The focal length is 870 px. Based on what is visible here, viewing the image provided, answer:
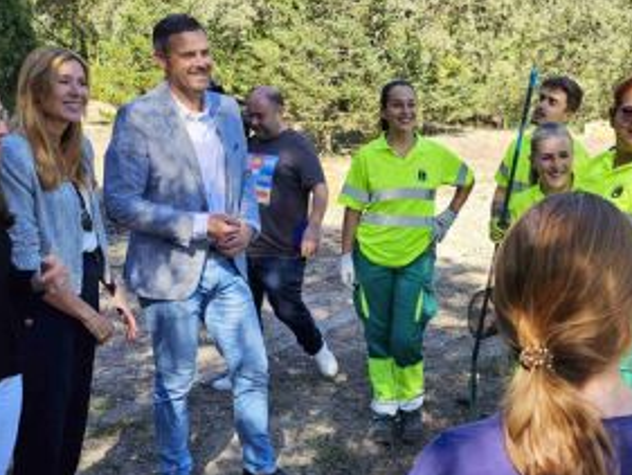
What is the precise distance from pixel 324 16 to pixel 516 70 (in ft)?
19.9

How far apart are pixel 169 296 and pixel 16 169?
3.35 feet

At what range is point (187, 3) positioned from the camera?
2151 cm

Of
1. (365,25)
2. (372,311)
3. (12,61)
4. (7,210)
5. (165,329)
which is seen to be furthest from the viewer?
(365,25)

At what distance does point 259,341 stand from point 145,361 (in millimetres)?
2605

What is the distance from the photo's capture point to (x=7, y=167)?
3191 millimetres

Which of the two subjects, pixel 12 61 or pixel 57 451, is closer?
pixel 57 451

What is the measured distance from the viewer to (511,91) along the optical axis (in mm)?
21942

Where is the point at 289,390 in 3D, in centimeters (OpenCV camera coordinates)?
(-17, 105, 604)

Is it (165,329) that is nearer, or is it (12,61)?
(165,329)

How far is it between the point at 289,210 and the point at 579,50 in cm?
1801

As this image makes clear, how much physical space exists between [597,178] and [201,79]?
7.04 ft

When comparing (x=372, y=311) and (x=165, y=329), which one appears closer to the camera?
(x=165, y=329)

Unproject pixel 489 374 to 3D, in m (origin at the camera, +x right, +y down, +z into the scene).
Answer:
(1.29, 1.02, 6.35)

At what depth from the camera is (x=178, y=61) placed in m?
3.94

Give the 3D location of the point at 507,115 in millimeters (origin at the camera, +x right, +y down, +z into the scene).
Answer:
(5193, -3298, 22987)

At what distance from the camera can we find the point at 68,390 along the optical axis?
141 inches

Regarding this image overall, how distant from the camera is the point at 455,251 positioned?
35.0ft

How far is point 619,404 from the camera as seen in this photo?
52.6 inches

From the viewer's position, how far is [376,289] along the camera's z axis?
520 centimetres

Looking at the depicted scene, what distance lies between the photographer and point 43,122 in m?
3.43

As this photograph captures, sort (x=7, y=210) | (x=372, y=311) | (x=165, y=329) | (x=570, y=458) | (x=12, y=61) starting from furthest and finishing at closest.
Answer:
1. (x=12, y=61)
2. (x=372, y=311)
3. (x=165, y=329)
4. (x=7, y=210)
5. (x=570, y=458)

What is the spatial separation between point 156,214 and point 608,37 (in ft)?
66.8
